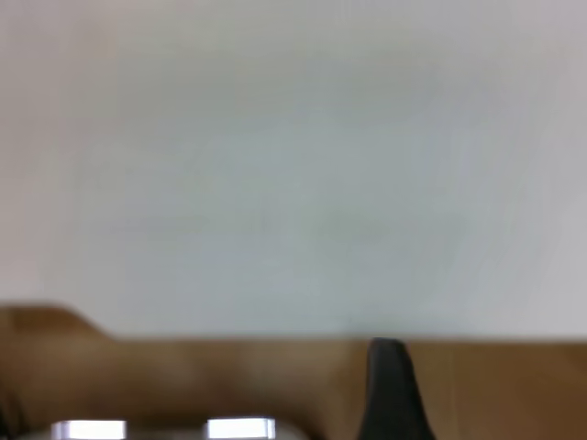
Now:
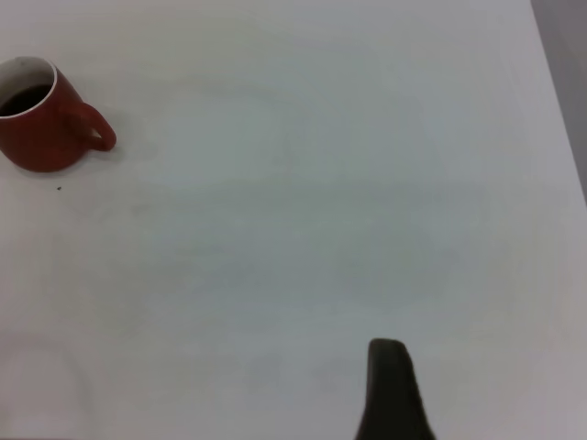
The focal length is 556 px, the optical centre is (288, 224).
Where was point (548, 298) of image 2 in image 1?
[579, 143]
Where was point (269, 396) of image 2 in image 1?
[266, 252]
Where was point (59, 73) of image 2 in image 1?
out of view
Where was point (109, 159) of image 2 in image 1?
out of view
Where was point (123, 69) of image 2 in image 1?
out of view
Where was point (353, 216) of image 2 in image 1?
[363, 44]
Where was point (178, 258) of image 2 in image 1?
[158, 97]
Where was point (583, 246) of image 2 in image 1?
out of view
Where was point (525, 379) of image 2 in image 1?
[541, 233]
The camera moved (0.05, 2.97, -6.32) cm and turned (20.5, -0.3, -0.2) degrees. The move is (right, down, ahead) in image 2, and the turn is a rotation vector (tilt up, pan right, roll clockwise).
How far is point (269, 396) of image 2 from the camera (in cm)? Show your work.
Match in image 1: (266, 252)
Lens distortion: small
With the camera's turn undone = (266, 252) rotated by (-20.5, 0.3, 0.2) degrees = (267, 464)
Shift in y = 464 - 396 = 68 px
Pixels from centre = 464 - 224 = 240 px
Depth = (focal length × move down - pixels from centre × move ahead) / shift = (556 × 2.97 - 240 × (-6.32)) / 68 = (1651.32 - (-1516.8)) / 68 = 3168.12 / 68 = 46.6 cm
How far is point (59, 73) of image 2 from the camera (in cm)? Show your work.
Match in image 1: out of view, so can't triangulate
Depth ≈ 52.8 cm
